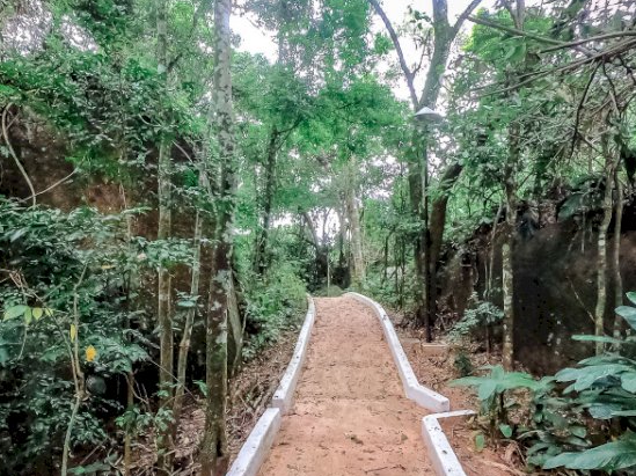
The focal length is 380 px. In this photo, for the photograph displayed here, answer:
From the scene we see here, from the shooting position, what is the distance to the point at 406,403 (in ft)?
18.1

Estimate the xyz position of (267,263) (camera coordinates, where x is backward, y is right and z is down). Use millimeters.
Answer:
(-11790, -1600, 826)

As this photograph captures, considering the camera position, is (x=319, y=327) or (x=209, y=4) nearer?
(x=209, y=4)

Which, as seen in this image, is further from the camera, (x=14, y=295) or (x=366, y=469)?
(x=366, y=469)

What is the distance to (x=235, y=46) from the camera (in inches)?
396

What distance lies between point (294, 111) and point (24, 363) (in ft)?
21.7

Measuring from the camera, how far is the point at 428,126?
19.7 ft

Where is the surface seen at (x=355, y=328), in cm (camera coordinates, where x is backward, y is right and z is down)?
(-1004, 99, 245)

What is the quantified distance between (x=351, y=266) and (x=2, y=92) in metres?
19.1

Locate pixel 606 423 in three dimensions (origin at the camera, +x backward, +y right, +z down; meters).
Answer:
(-2.77, 2.15, 1.39)

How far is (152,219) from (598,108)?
6.49 metres

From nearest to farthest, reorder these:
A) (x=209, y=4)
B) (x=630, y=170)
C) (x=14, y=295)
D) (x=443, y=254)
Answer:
(x=14, y=295), (x=630, y=170), (x=209, y=4), (x=443, y=254)

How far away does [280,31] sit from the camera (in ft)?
27.3

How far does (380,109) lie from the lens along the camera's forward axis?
8.64 metres

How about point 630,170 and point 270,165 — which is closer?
point 630,170

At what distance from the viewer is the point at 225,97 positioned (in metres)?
3.67

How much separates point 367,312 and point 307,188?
234 inches

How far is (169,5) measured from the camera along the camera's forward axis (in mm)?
7574

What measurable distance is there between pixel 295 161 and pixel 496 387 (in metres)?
13.9

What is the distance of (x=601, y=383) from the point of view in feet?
7.03

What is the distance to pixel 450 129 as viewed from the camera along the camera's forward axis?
556 cm

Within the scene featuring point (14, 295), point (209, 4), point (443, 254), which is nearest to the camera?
point (14, 295)

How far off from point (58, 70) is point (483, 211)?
6.92 m
